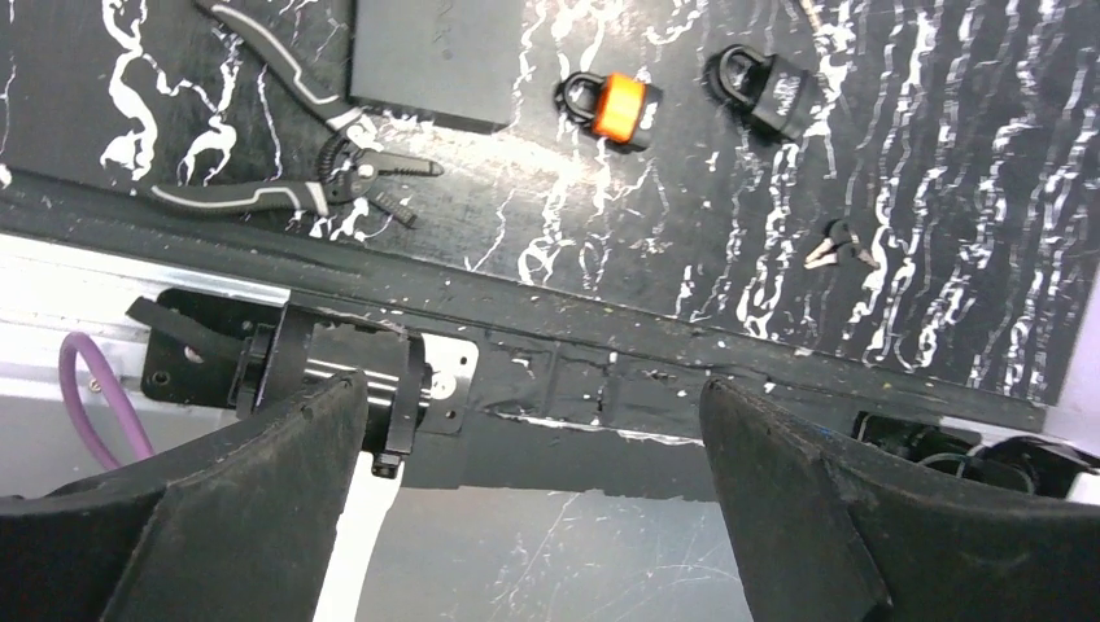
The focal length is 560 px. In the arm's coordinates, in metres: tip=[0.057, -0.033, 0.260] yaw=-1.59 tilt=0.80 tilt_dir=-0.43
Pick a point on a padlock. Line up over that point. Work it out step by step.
Padlock: pixel (620, 119)
Spot straight below the gripper: (394, 286)
Gap right in the picture ~ 0.157 m
Gap up in the picture ~ 0.116 m
Picture right, in the arm's axes = (cos(yaw), sin(yaw)) = (cos(-1.59), sin(-1.59)) = (-0.019, -1.000)
Picture up, in the arm's axes = (-sin(yaw), cos(yaw)) = (1.000, -0.019)
Move = gap right * picture right + gap up * picture up = 0.157 * (-0.019, -1.000) + 0.116 * (1.000, -0.019) = (0.113, -0.159) m
Goal = tip + move = (0.057, -0.033) + (0.113, -0.159) = (0.170, -0.192) m
Distance to move = sqrt(0.113**2 + (-0.159)**2) = 0.195 m
Lined up already (within 0.02 m)? 0.195 >= 0.02, so no
